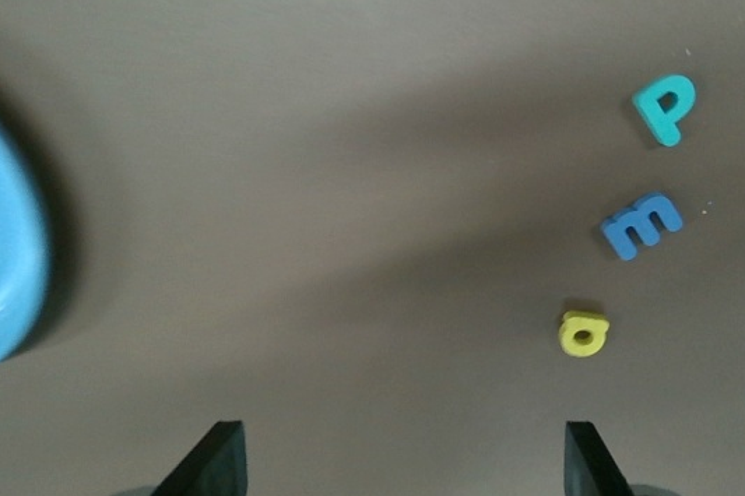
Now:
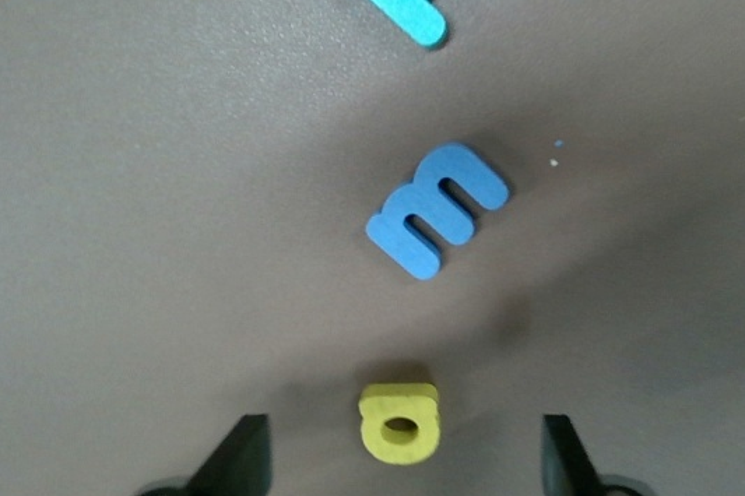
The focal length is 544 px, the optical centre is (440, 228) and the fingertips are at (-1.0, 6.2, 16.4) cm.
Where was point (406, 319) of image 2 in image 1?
[604, 278]
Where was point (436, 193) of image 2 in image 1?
[646, 218]
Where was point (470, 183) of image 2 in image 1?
[664, 216]
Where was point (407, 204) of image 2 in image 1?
[630, 221]
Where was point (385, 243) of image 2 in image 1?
[612, 239]
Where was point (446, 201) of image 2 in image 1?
[650, 223]
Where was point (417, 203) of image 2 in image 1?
[635, 221]
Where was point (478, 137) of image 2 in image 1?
[674, 193]
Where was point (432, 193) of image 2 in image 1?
[644, 218]
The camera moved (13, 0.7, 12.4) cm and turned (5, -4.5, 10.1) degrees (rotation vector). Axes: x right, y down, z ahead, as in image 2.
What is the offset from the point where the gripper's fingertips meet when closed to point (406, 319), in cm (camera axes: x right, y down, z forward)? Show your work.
Match in image 1: (604, 278)
Lens distortion: small
Corrected for the turn = (604, 278) rotated by (-5, 4.5, -10.1) degrees = (664, 294)
Parallax in x = 664 - 406 = 258 px
Pixels from centre = 664 - 440 = 224 px
Depth = (focal length * move right - pixels from centre * move ahead) / parallax = (544 * 13 - 224 * 12.4) / 258 = (7072 - 2777.6) / 258 = 4294.4 / 258 = 16.6 cm
Right of the camera = (x - centre x) * depth / focal length = (406 - 440) * 16.6 / 544 = -1.0 cm
Down from the camera = (y - centre y) * depth / focal length = (319 - 228) * 16.6 / 544 = 2.8 cm
From the fingertips = (right, down, depth) - fingertips = (-1.0, 2.8, 16.6) - (-1.0, 6.2, 16.4) = (0.0, -3.4, 0.2) cm
Between the fingers? no
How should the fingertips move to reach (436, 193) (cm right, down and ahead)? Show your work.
Match in image 1: (646, 218)
Lens distortion: small
Corrected for the turn = (646, 218) rotated by (-5, 4.5, -10.1) degrees = (695, 225)
Parallax in x = 695 - 436 = 259 px
Pixels from centre = 695 - 440 = 255 px
Depth = (focal length * move right - pixels from centre * move ahead) / parallax = (544 * 13 - 255 * 12.4) / 259 = (7072 - 3162) / 259 = 3910 / 259 = 15.1 cm
Right of the camera = (x - centre x) * depth / focal length = (436 - 440) * 15.1 / 544 = -0.1 cm
Down from the camera = (y - centre y) * depth / focal length = (193 - 228) * 15.1 / 544 = -1.0 cm
From the fingertips = (right, down, depth) - fingertips = (-0.1, -1.0, 15.1) - (-1.0, 6.2, 16.4) = (0.9, -7.2, -1.3) cm
Between the fingers? no
